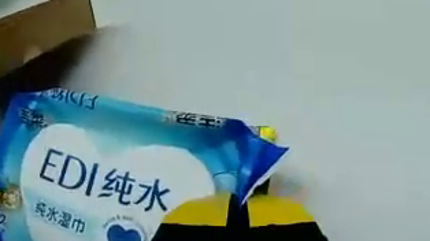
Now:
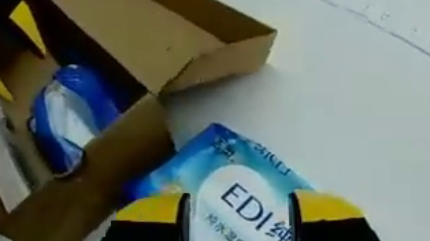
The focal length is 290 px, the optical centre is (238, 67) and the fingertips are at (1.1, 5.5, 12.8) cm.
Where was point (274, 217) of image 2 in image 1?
[101, 168]
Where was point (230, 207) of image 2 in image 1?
[52, 182]
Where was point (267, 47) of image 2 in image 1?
[88, 6]
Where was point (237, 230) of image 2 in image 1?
[69, 208]
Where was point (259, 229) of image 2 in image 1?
[90, 193]
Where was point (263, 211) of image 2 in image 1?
[86, 168]
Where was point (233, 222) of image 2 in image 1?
[61, 200]
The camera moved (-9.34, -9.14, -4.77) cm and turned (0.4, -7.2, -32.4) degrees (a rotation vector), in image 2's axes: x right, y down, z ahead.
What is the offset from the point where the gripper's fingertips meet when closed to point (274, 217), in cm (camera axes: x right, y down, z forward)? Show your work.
In image 1: (101, 168)
Lens distortion: too large to triangulate
Depth ≈ 18.1 cm
Right of the camera ≈ 2.5 cm
Down from the camera ≈ 10.4 cm
Offset = (right, down, depth) − fingertips = (2.5, 10.4, 18.1) − (1.1, 5.5, 12.8) = (1.4, 4.9, 5.3) cm
Is that point where the fingertips would close? no
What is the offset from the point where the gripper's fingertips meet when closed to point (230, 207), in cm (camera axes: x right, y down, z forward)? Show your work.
In image 1: (52, 182)
Lens distortion: too large to triangulate
Depth ≈ 18.5 cm
Right of the camera ≈ -0.5 cm
Down from the camera ≈ 9.8 cm
Offset = (right, down, depth) − fingertips = (-0.5, 9.8, 18.5) − (1.1, 5.5, 12.8) = (-1.6, 4.3, 5.7) cm
Is that point where the fingertips would close? no
